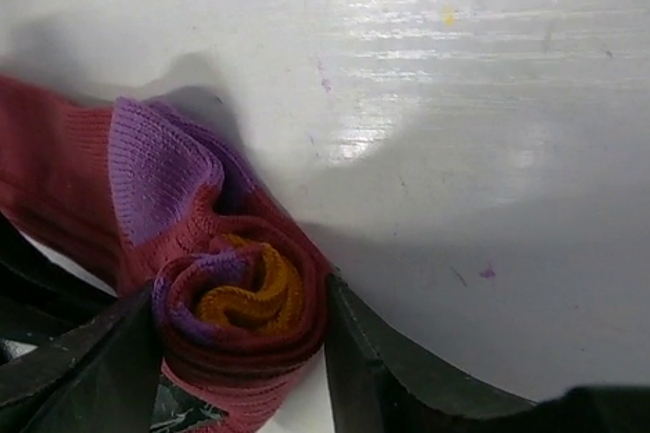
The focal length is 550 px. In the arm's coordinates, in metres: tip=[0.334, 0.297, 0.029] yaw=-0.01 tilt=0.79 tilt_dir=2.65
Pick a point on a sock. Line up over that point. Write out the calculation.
Sock: pixel (128, 187)
Spot straight below the gripper: (284, 266)
Offset right in the picture: about -0.045 m
Offset up in the picture: about 0.019 m
Picture right, in the arm's axes = (cos(yaw), sin(yaw)) = (cos(-0.01), sin(-0.01)) = (1.000, -0.010)
Picture up, in the arm's axes = (-sin(yaw), cos(yaw)) = (0.010, 1.000)
Move = offset right * picture right + offset up * picture up = -0.045 * (1.000, -0.010) + 0.019 * (0.010, 1.000) = (-0.045, 0.019) m
Goal = tip + move = (0.334, 0.297) + (-0.045, 0.019) = (0.289, 0.316) m
Distance to move = sqrt((-0.045)^2 + 0.019^2) = 0.049 m
Lined up before moving (within 0.02 m)? 0.049 >= 0.02, so no
